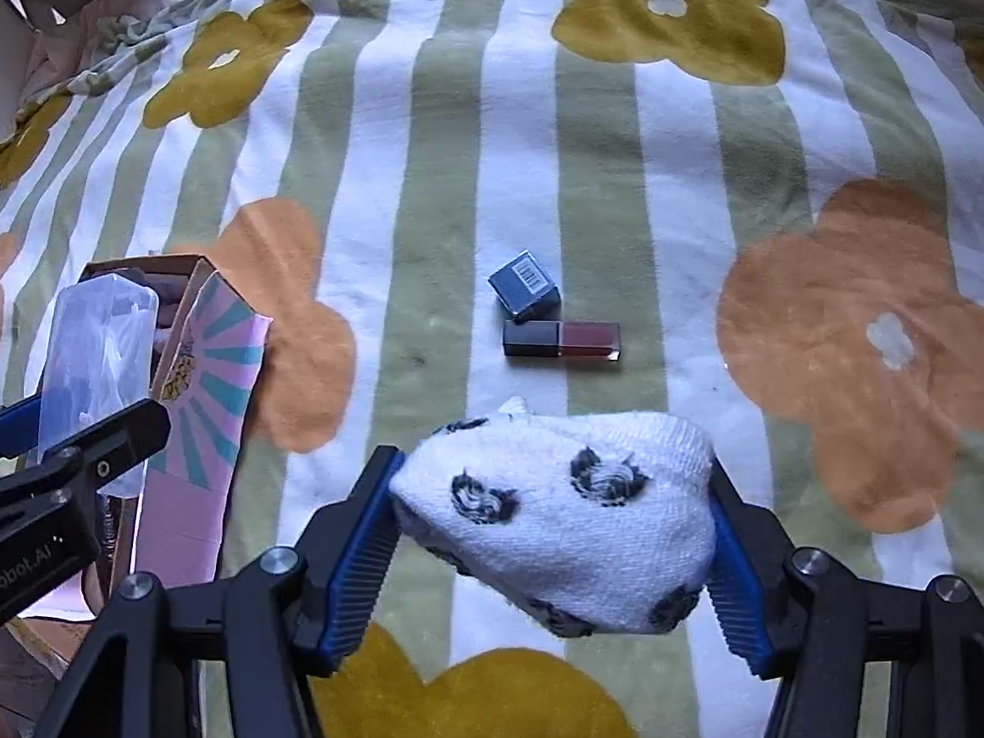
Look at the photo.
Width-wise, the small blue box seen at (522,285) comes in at 3.9 centimetres.
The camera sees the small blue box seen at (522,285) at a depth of 37.1 centimetres.
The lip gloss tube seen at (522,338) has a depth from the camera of 36.6 centimetres.
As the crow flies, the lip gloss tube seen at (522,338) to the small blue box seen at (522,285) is 3.8 centimetres.
